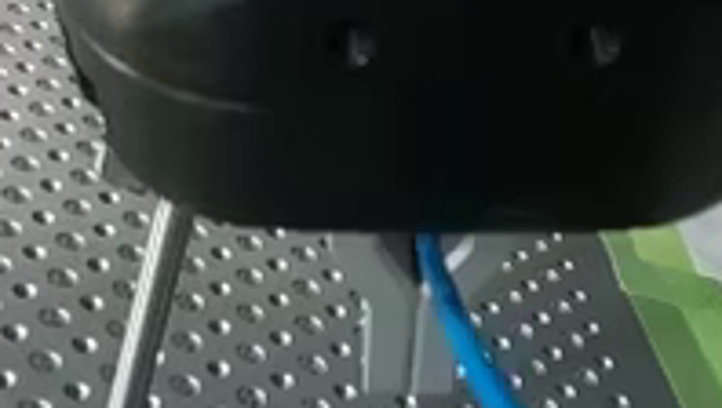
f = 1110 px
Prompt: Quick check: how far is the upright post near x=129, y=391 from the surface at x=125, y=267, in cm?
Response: 13 centimetres

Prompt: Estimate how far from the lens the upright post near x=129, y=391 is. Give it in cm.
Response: 23 centimetres

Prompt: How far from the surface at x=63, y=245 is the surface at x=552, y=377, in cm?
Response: 17 centimetres

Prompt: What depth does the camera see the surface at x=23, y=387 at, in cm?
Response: 30 centimetres

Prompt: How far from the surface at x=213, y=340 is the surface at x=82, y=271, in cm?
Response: 5 centimetres

